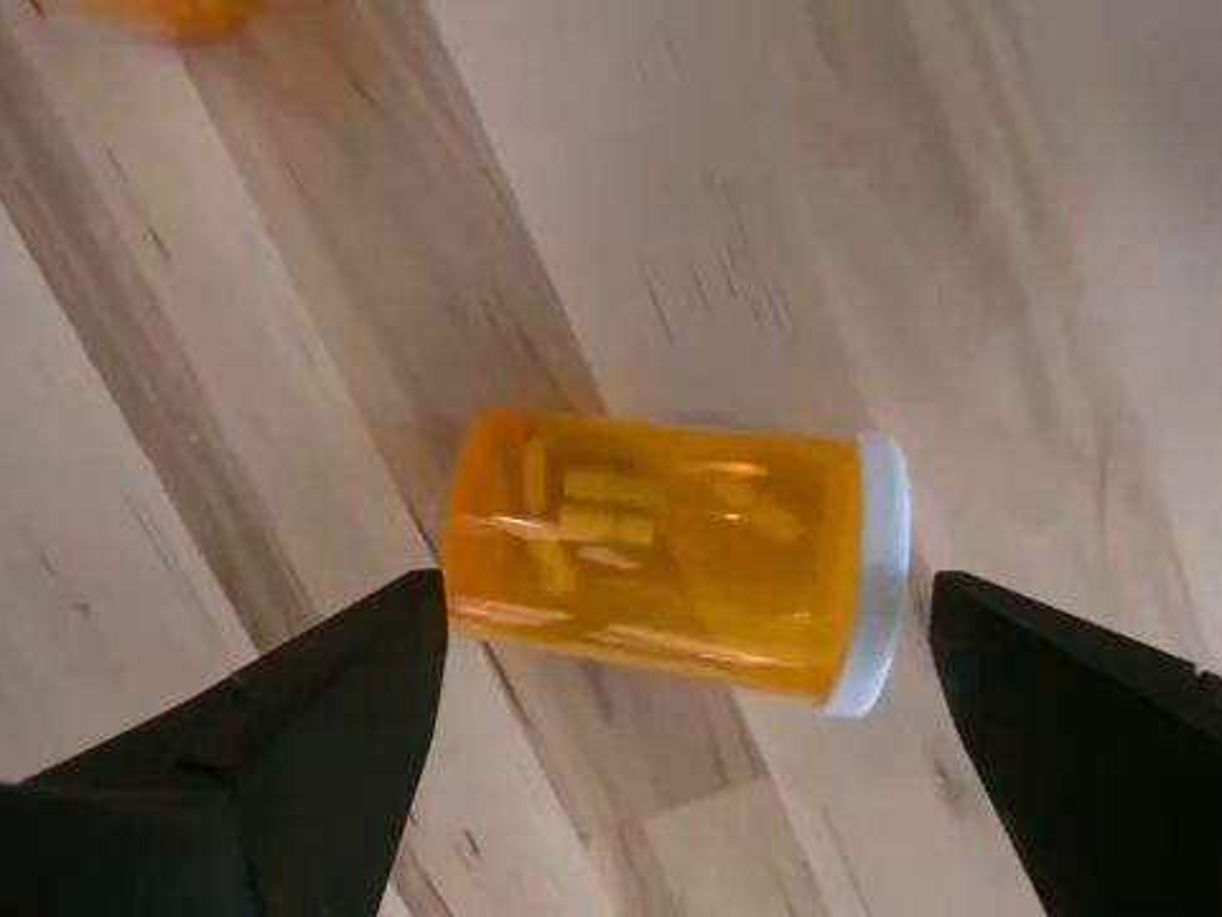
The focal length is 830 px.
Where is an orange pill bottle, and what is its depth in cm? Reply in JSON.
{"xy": [660, 587], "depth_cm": 12.9}
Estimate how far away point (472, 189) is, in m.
0.146
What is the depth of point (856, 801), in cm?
17.1
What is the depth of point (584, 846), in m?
0.178
